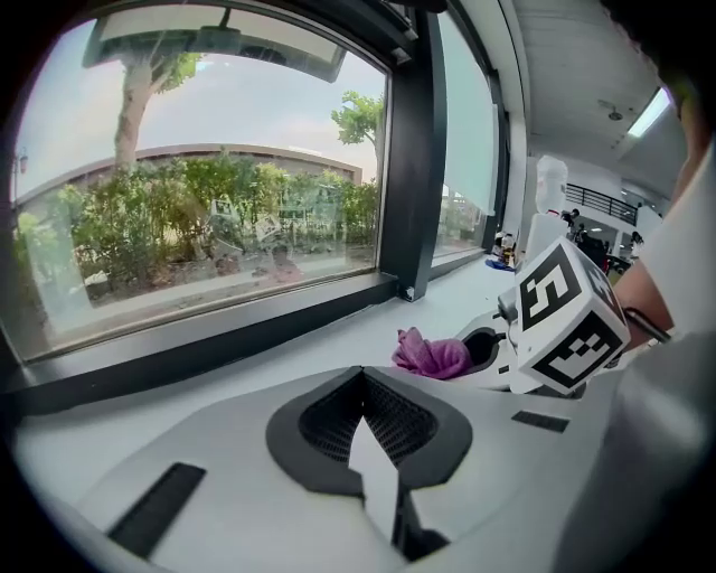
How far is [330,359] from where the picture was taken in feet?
0.763

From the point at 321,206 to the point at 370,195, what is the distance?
14.2 cm

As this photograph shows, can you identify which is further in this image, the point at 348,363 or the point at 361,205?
the point at 361,205

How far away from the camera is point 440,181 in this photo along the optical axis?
0.330 meters

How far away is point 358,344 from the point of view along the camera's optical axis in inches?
10.55

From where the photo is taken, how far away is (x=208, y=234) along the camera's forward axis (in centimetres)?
20.4

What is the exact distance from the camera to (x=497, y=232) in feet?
4.801

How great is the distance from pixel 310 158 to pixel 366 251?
25.4cm

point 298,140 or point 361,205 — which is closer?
point 298,140

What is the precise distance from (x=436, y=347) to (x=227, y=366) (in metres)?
0.275

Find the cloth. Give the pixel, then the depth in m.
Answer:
(429, 355), 0.175 m

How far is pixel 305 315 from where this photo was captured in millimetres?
261

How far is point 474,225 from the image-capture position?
3.725 feet

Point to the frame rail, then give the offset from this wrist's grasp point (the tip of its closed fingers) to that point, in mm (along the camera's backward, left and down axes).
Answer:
[224,336], offset (-69, 184, 13)

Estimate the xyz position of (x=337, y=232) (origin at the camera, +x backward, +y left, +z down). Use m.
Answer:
(-0.365, 0.052, -0.118)

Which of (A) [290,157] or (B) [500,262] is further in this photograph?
(B) [500,262]

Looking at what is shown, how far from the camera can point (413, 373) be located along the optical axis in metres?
0.180

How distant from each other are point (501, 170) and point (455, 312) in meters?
1.946

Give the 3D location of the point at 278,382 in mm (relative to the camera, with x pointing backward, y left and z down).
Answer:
(-186, 106, 124)
